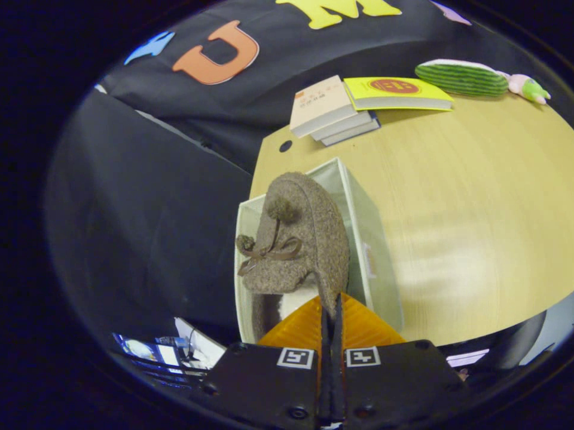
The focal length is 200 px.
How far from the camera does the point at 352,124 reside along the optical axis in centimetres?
42.4

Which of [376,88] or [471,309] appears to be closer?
[471,309]

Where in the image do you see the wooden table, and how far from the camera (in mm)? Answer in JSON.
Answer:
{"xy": [479, 197], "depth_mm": 218}

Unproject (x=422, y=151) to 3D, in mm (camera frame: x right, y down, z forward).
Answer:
(281, -164, 329)

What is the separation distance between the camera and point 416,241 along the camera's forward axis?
277 millimetres

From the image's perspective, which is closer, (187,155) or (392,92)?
(392,92)

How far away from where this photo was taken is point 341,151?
0.486 metres

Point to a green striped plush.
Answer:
(461,77)

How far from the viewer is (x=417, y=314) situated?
222 millimetres

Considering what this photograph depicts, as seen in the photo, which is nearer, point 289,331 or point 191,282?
point 289,331

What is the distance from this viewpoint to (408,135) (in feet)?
1.210

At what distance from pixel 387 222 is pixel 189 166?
34.47 inches

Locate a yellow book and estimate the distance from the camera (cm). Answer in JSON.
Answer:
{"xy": [397, 92], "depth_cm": 32.7}

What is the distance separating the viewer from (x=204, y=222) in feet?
2.914

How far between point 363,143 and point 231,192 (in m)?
0.734

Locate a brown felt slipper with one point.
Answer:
[299,239]

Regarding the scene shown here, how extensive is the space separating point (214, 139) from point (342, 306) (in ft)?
3.306

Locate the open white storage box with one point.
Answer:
(368, 239)

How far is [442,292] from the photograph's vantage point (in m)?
0.210

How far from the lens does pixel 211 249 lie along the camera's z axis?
0.904 m

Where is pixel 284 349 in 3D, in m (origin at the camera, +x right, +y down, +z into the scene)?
(-0.006, 0.069, 0.069)

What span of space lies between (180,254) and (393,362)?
93.3 cm
